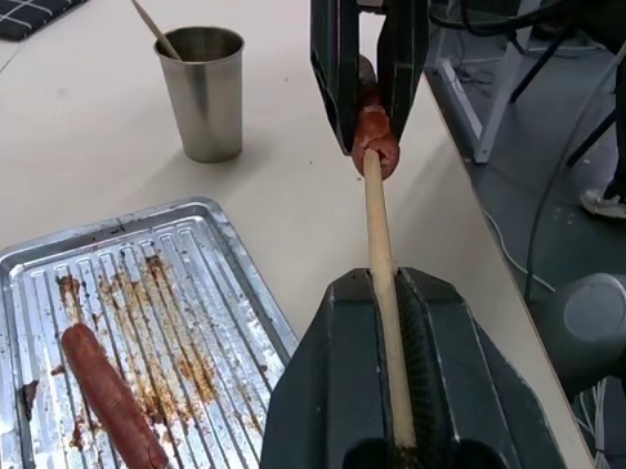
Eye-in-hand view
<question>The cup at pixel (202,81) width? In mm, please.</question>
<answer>53 mm</answer>
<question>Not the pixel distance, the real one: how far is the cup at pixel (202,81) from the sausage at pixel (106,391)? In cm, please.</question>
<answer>22.9 cm</answer>
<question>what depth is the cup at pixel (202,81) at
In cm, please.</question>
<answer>36.8 cm</answer>
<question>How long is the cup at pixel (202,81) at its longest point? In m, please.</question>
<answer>0.101 m</answer>
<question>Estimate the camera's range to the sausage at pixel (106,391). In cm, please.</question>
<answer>24.0 cm</answer>
